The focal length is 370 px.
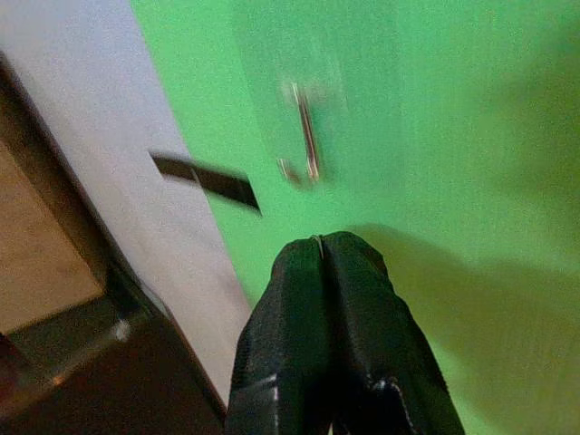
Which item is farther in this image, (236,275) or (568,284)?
(236,275)

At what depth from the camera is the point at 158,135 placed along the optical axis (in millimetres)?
207

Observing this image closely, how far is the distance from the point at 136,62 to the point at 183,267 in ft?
0.651

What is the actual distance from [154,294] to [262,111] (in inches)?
20.16

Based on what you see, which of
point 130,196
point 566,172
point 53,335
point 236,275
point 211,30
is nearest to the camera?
point 566,172

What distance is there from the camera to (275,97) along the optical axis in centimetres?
11.1

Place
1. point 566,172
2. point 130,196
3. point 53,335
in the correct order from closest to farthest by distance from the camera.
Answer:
point 566,172 → point 130,196 → point 53,335

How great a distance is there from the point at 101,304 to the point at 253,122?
56.4 cm

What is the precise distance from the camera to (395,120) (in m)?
0.085

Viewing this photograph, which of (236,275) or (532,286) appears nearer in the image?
(532,286)

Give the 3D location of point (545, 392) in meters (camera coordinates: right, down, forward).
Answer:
(0.065, 0.045, 0.093)

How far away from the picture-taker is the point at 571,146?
0.206 ft

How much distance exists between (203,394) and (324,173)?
645 mm

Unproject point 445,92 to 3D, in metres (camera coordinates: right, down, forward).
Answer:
(0.031, -0.025, 0.073)

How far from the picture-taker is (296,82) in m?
0.102

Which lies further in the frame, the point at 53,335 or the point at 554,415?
the point at 53,335

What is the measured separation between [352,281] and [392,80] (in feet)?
0.147

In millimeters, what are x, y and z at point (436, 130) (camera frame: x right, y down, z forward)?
(32, -18, 79)

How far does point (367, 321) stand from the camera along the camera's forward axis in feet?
0.209

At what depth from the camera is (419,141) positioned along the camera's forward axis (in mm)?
83

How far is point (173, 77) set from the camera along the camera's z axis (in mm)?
158

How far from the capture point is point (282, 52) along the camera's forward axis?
0.100 metres
